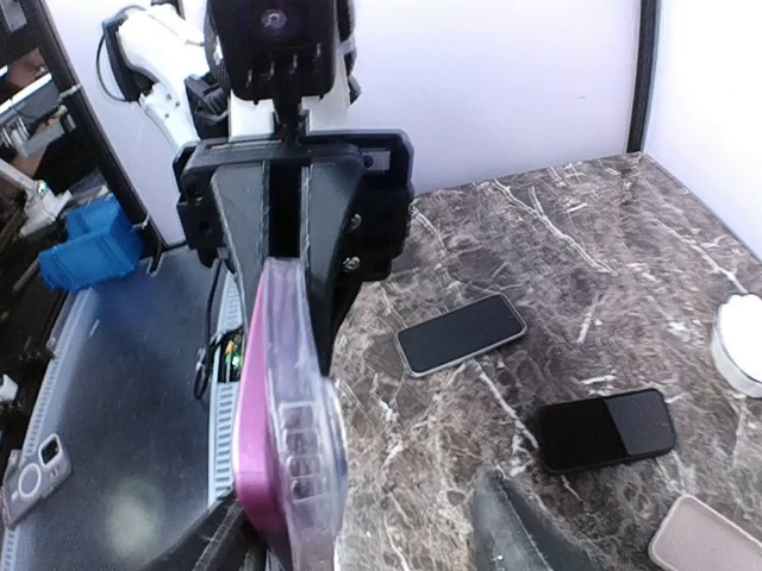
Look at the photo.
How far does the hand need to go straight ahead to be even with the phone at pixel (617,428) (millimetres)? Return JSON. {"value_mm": 185}
